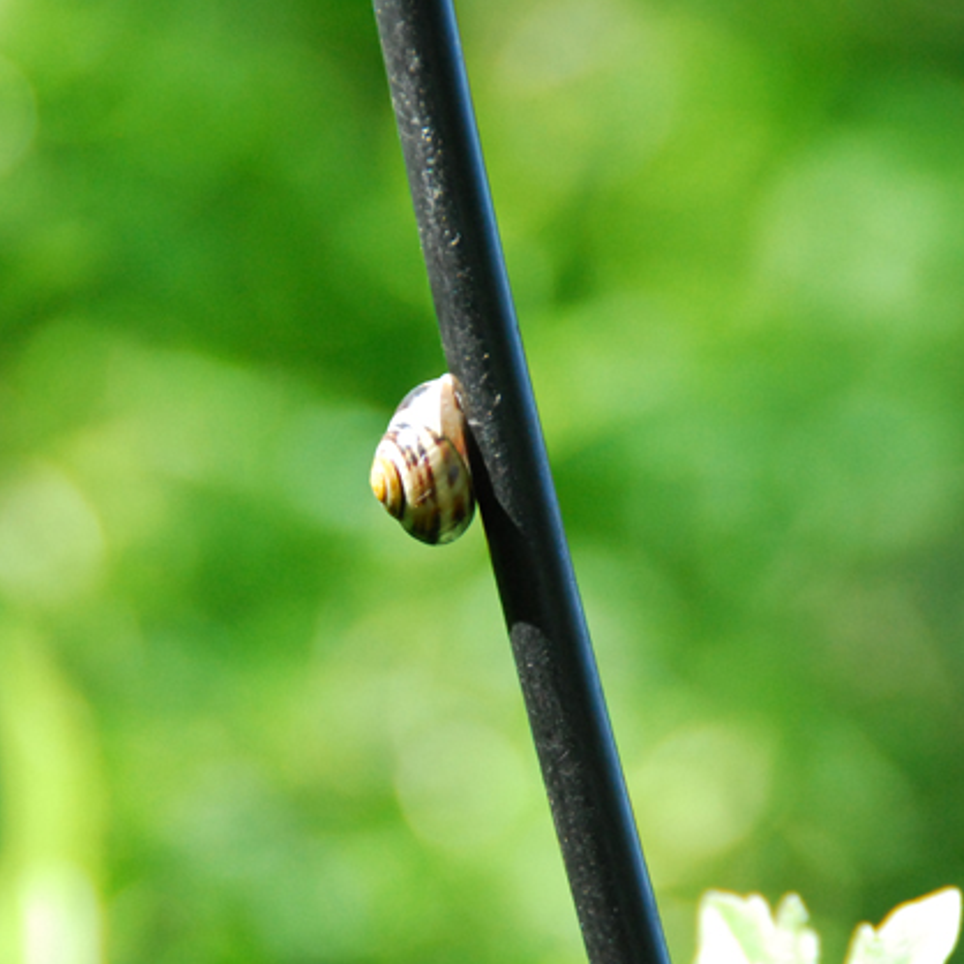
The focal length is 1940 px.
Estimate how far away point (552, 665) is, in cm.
18.9
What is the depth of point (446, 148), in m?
0.195
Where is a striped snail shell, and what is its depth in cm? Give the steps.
Pixel: (427, 464)
Edges: (427, 383), (427, 543)
Span in pixels = 543 − 383 = 160 px
Physical span ≈ 1.8 cm
Distance from the camera = focal length × physical span ÷ span in pixels = 1940 × 1.8 ÷ 160 = 21.8 cm
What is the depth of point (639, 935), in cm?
19.2
